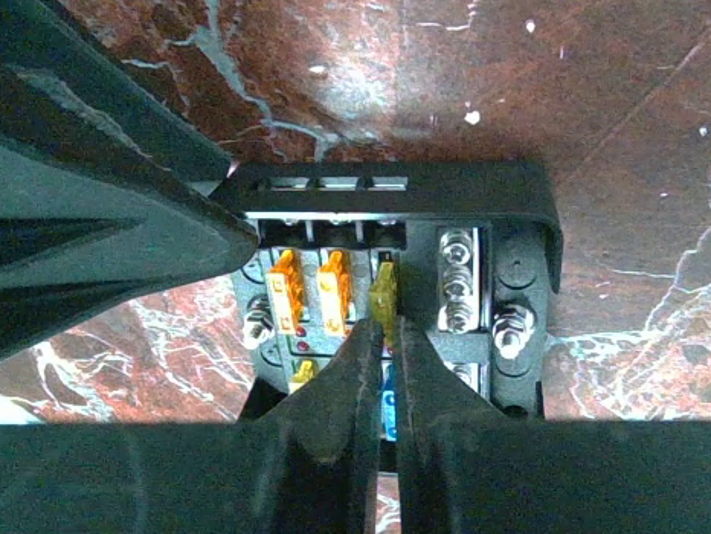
Operator: which one is more distant the point at 147,351 or the yellow fuse at 386,289
Robot: the point at 147,351
Operator: which one is more distant the point at 690,353 or the point at 389,327
Robot: the point at 690,353
Operator: The yellow fuse at 386,289 is how far from the point at 147,351? In cm, please.
Robot: 10.9 cm
Operator: distance the point at 453,141 and the point at 466,133
In cm, please.
Robot: 0.4 cm
Operator: I'd like the distance from the camera to the point at 466,133. In cm, please.
Robot: 14.8 cm
Operator: Find the distance between the point at 337,200 and the camera. In cm, please.
Robot: 13.8 cm
Operator: Range to the point at 453,141? In cm, please.
Robot: 15.0 cm
